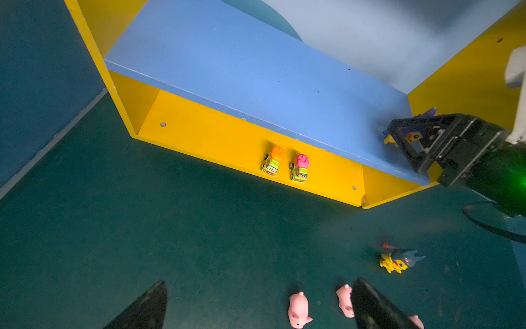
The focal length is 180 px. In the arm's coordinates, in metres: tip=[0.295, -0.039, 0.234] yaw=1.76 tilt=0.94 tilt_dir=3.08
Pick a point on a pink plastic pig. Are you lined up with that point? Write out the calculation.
Pink plastic pig: at (298, 310)
Spot straight below the gripper: (213, 274)
Offset right in the picture ≈ 0.131 m
Offset up in the picture ≈ -0.048 m
Picture right, in the arm's axes = (cos(yaw), sin(yaw)) = (cos(1.76), sin(1.76)) = (-0.188, 0.982)
Picture up, in the arm's axes = (-sin(yaw), cos(yaw)) = (-0.982, -0.188)
Move = offset right × picture right + offset up × picture up = 0.131 × (-0.188, 0.982) + (-0.048) × (-0.982, -0.188) = (0.023, 0.138) m
Goal = tip + move = (0.295, -0.039) + (0.023, 0.138) = (0.318, 0.099) m
Length of the move = √(0.023² + 0.138²) = 0.140 m
Lined up (within 0.02 m)? 0.140 ≥ 0.02, so no
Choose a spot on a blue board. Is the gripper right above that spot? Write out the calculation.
Blue board: at (194, 48)
Spot straight below the gripper: (213, 274)
Offset right in the picture ≈ -0.065 m
Offset up in the picture ≈ 0.260 m
Picture right, in the arm's axes = (cos(yaw), sin(yaw)) = (cos(1.76), sin(1.76)) = (-0.188, 0.982)
Picture up, in the arm's axes = (-sin(yaw), cos(yaw)) = (-0.982, -0.188)
Move = offset right × picture right + offset up × picture up = -0.065 × (-0.188, 0.982) + 0.260 × (-0.982, -0.188) = (-0.243, -0.113) m
Goal = tip + move = (0.295, -0.039) + (-0.243, -0.113) = (0.052, -0.152) m
Length of the move = √((-0.243)² + (-0.113)²) = 0.268 m
Lined up (within 0.02 m)? 0.268 ≥ 0.02, so no
